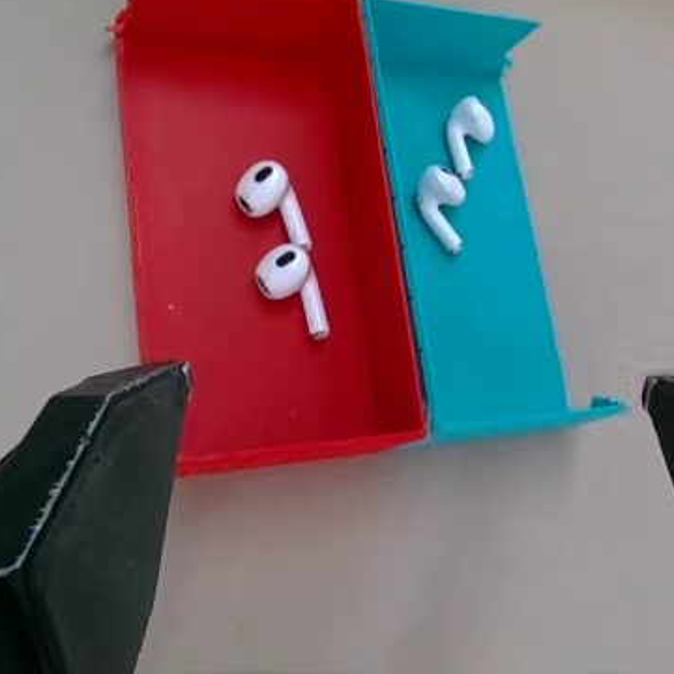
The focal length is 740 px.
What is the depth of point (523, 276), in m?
0.277
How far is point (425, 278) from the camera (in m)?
0.260
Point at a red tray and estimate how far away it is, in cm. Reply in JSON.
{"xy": [171, 120], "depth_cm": 23.9}
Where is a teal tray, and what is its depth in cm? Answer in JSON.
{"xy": [519, 326], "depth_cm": 27.0}
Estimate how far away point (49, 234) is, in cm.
21.6
